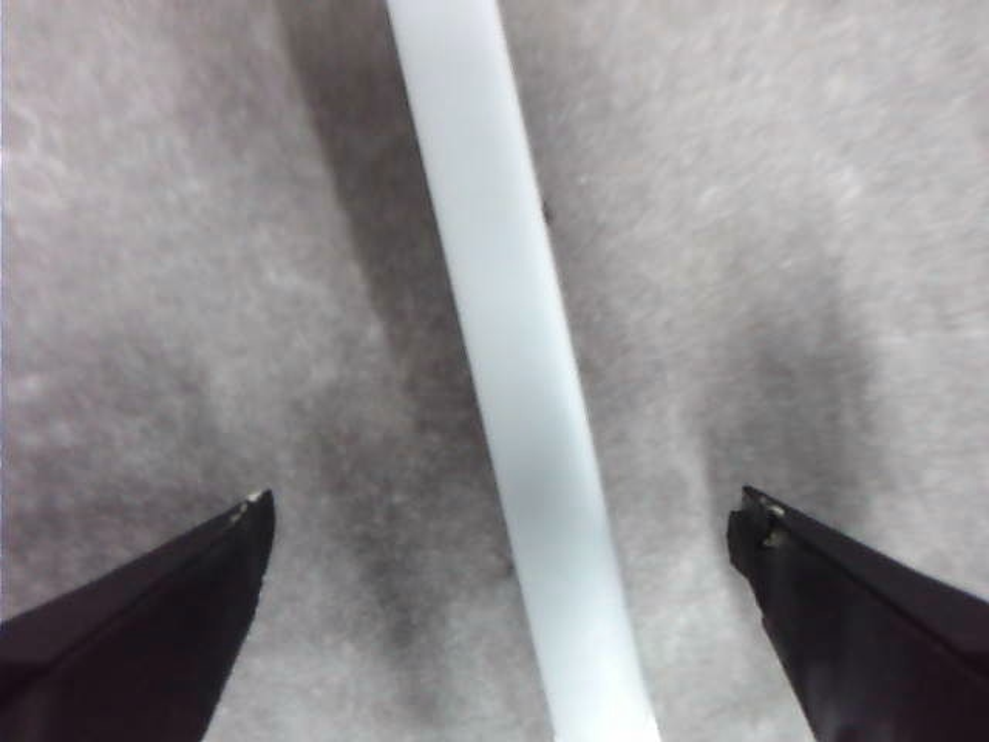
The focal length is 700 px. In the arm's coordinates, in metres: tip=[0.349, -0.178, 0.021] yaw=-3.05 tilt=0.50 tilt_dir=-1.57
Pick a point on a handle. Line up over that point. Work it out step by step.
Handle: at (518, 402)
Where the gripper would land: (505, 513)
Gap right in the picture: about 0.002 m
Gap up in the picture: about 0.021 m
Picture right, in the arm's axes = (cos(yaw), sin(yaw)) = (cos(-3.05), sin(-3.05)) = (-0.996, -0.091)
Picture up, in the arm's axes = (-sin(yaw), cos(yaw)) = (0.091, -0.996)
Move = gap right * picture right + gap up * picture up = 0.002 * (-0.996, -0.091) + 0.021 * (0.091, -0.996) = (0.000, -0.021) m
Target = tip + move = (0.349, -0.178) + (0.000, -0.021) = (0.349, -0.199) m
Length of the move = sqrt(0.000^2 + (-0.021)^2) = 0.021 m
Lined up to begin with (within 0.02 m)? 0.021 >= 0.02, so no
